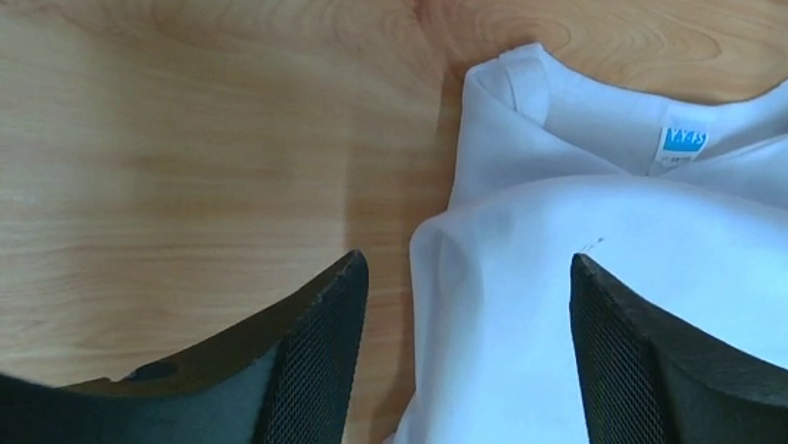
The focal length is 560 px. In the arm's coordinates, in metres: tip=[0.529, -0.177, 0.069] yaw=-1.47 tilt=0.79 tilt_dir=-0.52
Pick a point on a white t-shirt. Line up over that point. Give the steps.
White t-shirt: at (648, 276)
Where the gripper would land: (449, 257)
Offset right in the image ≈ 0.070 m
Offset up in the image ≈ -0.016 m
Image right, in the arm's axes = (cos(yaw), sin(yaw)) = (cos(-1.47), sin(-1.47)) = (0.101, -0.995)
Image up, in the arm's axes = (-sin(yaw), cos(yaw)) = (0.995, 0.101)
Move = offset right * image right + offset up * image up = 0.070 * (0.101, -0.995) + (-0.016) * (0.995, 0.101) = (-0.009, -0.071) m
Target = tip + move = (0.529, -0.177) + (-0.009, -0.071) = (0.520, -0.248) m
Distance to move = sqrt((-0.009)^2 + (-0.071)^2) = 0.072 m
Lined up before the move (within 0.02 m)? 0.072 >= 0.02, so no
